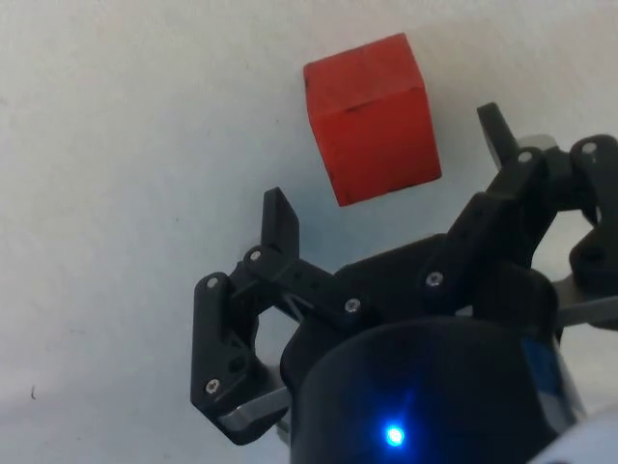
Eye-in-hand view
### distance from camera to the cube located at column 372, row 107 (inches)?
About 9.5in from the camera.

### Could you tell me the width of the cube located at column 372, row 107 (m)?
Around 0.048m across.

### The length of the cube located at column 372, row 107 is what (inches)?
Around 2.7in, longest side.

